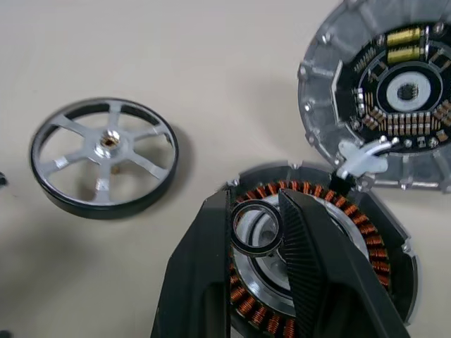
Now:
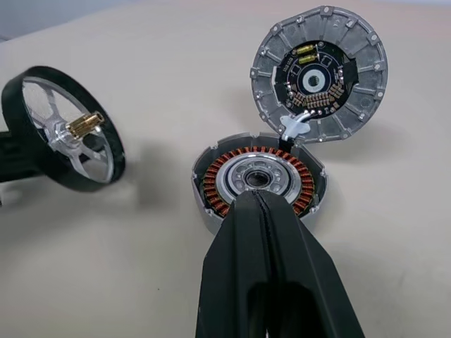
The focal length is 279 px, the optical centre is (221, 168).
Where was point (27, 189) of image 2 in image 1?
out of view
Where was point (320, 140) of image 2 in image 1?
[402, 186]
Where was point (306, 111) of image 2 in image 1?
[383, 139]
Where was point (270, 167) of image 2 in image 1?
hidden
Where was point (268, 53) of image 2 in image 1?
[333, 39]
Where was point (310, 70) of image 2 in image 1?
[405, 73]
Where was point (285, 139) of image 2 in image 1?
[343, 176]
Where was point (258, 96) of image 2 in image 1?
[307, 108]
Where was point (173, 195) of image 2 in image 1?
[169, 246]
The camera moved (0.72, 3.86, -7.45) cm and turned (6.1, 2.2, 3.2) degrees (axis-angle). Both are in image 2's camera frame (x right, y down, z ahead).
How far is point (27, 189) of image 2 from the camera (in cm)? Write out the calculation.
Same point in image 1: out of view, so can't triangulate
Depth by eye: about 22.8 cm
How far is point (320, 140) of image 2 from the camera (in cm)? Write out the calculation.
Same point in image 1: (402, 186)
Lens distortion: small
Without the rotation = (402, 186) rotated by (-6.1, -2.2, -3.2) degrees = (390, 206)
Shift in x = 390 - 320 = 70 px
Pixels from centre = 390 - 221 = 169 px
Depth = (focal length * move right - pixels from centre * move ahead) / shift = (279 * 0.72 - 169 * (-7.45)) / 70 = (200.88 - (-1259.05)) / 70 = 1459.93 / 70 = 20.9 cm
